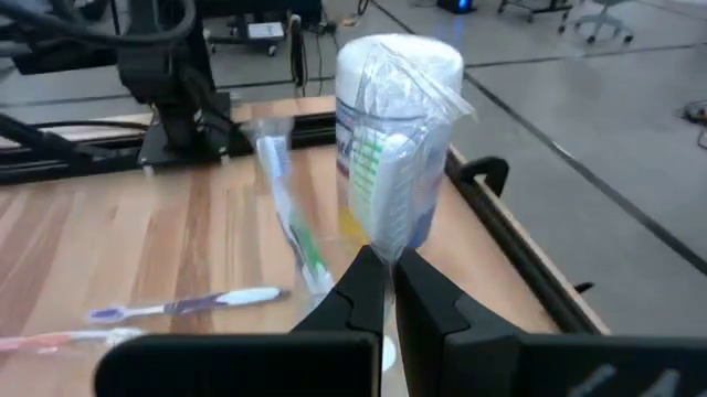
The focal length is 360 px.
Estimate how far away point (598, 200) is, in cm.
181.2
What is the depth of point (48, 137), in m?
0.474
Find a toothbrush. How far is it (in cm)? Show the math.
Position in the image: (114, 314)
Edge pixels: (88, 318), (287, 291)
Apparent span = √((287 − 88)² + (318 − 291)²) = 201 px
True span ≈ 19.0 cm
Depth = focal length × true span / apparent span = 360 × 19.0 / 201 = 34.0 cm
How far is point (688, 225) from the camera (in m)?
1.680
